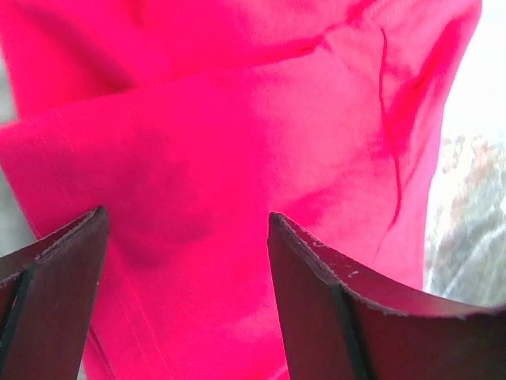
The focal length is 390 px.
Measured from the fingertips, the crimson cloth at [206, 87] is 5 cm away.
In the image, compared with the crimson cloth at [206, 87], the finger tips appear lower.
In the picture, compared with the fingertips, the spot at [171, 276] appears lower.
